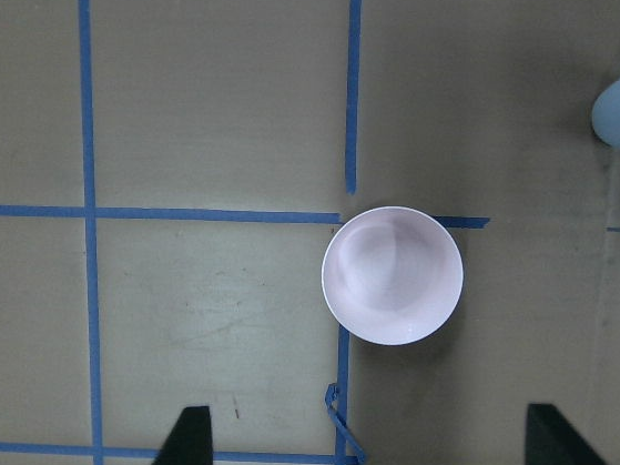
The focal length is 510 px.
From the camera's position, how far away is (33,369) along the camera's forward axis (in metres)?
0.517

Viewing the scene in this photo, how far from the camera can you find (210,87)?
18.26 inches

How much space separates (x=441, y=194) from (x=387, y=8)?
0.563ft

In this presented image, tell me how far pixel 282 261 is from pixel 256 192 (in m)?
0.069

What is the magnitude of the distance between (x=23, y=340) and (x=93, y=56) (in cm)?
28.0

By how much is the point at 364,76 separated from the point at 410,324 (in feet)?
0.740

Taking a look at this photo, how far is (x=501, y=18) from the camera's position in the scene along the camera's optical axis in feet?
1.433

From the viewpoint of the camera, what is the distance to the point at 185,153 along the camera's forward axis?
1.557 ft

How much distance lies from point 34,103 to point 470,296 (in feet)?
1.441

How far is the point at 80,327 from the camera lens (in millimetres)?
507

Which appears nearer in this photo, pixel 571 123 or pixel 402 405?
pixel 571 123

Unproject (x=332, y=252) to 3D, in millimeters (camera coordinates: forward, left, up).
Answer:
(455, -20, -18)

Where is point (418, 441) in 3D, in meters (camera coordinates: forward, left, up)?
(0.503, -0.107, -0.205)

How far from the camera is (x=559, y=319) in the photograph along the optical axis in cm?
47.5

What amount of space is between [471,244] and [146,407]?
1.157 feet

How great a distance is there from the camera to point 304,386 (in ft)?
1.647

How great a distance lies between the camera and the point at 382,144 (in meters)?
0.461

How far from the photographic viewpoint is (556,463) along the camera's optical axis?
124 mm

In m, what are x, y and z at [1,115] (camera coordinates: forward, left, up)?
(0.480, 0.282, 0.107)

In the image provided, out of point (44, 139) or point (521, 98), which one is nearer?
point (521, 98)

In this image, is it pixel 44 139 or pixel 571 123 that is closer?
pixel 571 123
